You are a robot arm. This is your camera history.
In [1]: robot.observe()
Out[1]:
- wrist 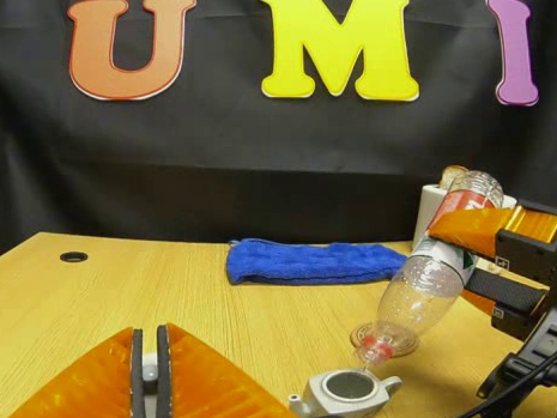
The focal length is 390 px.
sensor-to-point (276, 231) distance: 80.6 cm
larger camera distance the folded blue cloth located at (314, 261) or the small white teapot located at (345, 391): the folded blue cloth
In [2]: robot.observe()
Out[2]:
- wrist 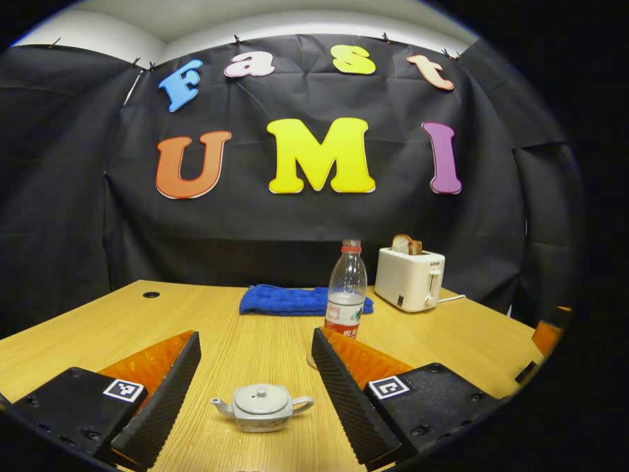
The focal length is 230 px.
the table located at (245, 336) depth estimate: 38.3 cm
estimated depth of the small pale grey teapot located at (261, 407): 14.3 cm
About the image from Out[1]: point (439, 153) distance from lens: 78.4 cm
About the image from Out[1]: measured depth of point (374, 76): 75.3 cm
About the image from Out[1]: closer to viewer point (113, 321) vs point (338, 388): point (338, 388)
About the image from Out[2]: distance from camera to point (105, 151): 57.0 cm
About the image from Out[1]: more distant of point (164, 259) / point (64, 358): point (164, 259)
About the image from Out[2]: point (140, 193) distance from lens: 65.7 cm
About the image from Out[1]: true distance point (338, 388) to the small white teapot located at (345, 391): 0.6 cm
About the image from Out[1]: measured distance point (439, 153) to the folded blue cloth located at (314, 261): 38.6 cm
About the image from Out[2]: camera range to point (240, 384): 23.7 cm
